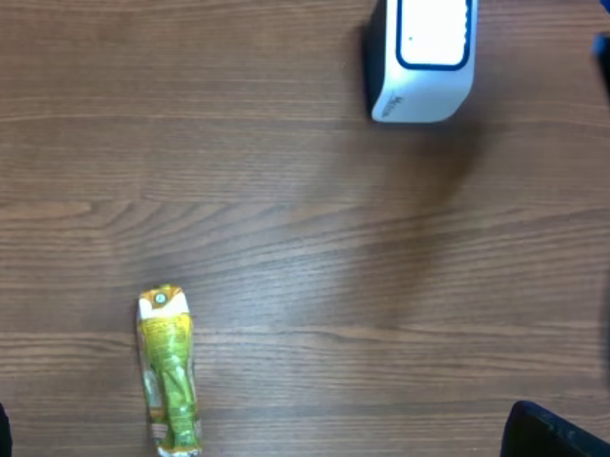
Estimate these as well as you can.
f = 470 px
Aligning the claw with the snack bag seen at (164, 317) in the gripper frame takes 6.7 cm to the left and 13.4 cm down.
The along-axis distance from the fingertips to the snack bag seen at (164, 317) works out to 24.9 cm.
